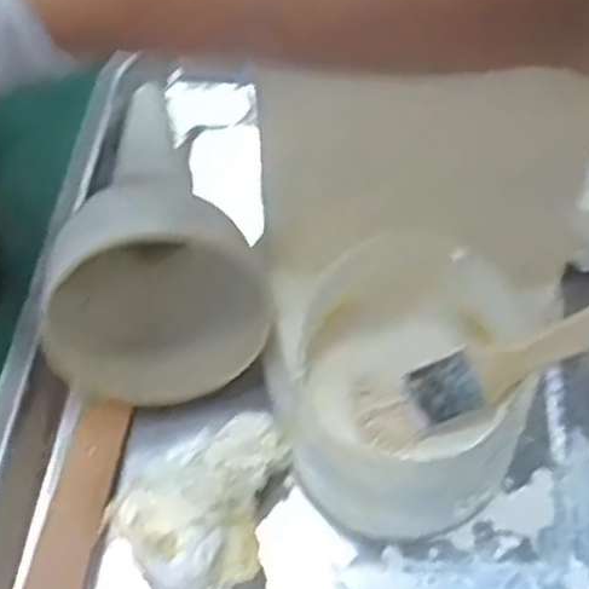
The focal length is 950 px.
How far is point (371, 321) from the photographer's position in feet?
1.309

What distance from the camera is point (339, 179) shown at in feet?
1.287

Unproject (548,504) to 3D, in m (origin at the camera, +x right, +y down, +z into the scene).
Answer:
(0.105, 0.086, 0.389)

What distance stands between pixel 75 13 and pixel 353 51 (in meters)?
0.094

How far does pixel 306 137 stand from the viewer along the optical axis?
388 mm

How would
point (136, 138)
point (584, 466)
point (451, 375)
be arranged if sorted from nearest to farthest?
point (451, 375), point (584, 466), point (136, 138)

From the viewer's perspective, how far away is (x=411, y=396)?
0.355 metres

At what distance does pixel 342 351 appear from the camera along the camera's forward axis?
38.7cm

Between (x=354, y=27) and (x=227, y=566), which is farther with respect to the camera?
(x=227, y=566)

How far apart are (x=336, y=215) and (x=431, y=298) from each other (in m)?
0.052

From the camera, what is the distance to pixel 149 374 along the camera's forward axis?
411 millimetres

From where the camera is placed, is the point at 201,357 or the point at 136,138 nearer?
the point at 201,357

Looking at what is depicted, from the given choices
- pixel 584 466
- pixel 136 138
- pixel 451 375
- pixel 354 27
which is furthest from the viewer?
pixel 136 138

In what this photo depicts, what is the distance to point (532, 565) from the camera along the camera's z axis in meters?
0.373

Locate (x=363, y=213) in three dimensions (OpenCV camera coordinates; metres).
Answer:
(0.029, -0.034, 0.394)

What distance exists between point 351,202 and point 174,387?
110 millimetres

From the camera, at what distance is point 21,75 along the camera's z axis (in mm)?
327

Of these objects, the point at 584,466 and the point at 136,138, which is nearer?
the point at 584,466

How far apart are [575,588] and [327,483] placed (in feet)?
0.343

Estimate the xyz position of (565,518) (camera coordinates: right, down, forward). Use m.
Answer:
(0.111, 0.091, 0.386)

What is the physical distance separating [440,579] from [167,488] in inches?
4.39

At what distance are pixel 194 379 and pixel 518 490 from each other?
144 millimetres

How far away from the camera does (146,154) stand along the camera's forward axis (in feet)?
1.472
